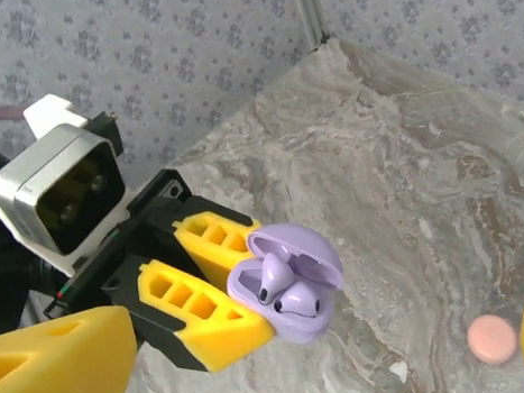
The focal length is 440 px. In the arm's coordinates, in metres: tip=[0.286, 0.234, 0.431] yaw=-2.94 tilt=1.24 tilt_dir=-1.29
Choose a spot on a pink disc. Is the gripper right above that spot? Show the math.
Pink disc: pixel (490, 337)
Where the gripper would land: below the image
Error right in the image ≈ 0.084 m
Error up in the image ≈ 0.143 m
Image right, in the arm's axes = (cos(yaw), sin(yaw)) = (cos(-2.94), sin(-2.94)) = (-0.980, -0.200)
Image up, in the arm's axes = (-sin(yaw), cos(yaw)) = (0.200, -0.980)
Move = error right * image right + error up * image up = 0.084 * (-0.980, -0.200) + 0.143 * (0.200, -0.980) = (-0.054, -0.157) m
New position = tip + move = (0.286, 0.234) + (-0.054, -0.157) = (0.232, 0.077) m
Length of the move = sqrt((-0.054)^2 + (-0.157)^2) = 0.166 m
Lined up (within 0.02 m)? 0.166 >= 0.02, so no
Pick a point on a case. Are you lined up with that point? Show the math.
Case: pixel (304, 321)
Where the gripper would land: below the image
Error right in the image ≈ -0.029 m
Error up in the image ≈ 0.040 m
Image right, in the arm's axes = (cos(yaw), sin(yaw)) = (cos(-2.94), sin(-2.94)) = (-0.980, -0.200)
Image up, in the arm's axes = (-sin(yaw), cos(yaw)) = (0.200, -0.980)
Move = error right * image right + error up * image up = -0.029 * (-0.980, -0.200) + 0.040 * (0.200, -0.980) = (0.036, -0.033) m
New position = tip + move = (0.286, 0.234) + (0.036, -0.033) = (0.322, 0.201) m
Length of the move = sqrt(0.036^2 + (-0.033)^2) = 0.049 m
Lined up (within 0.02 m)? 0.049 >= 0.02, so no
